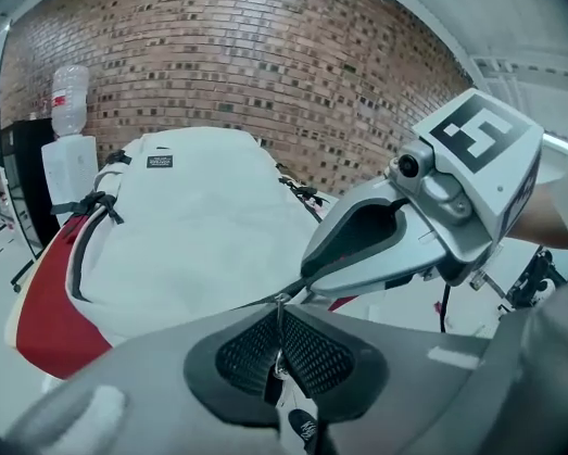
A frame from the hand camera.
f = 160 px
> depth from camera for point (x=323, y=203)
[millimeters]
About 322 mm
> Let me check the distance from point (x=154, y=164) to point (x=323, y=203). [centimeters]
About 31.7 cm
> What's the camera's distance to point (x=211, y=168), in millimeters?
About 258 mm
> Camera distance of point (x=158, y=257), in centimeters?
About 13.2 cm
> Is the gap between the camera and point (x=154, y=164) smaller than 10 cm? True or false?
False
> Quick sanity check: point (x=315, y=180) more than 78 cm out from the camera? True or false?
True
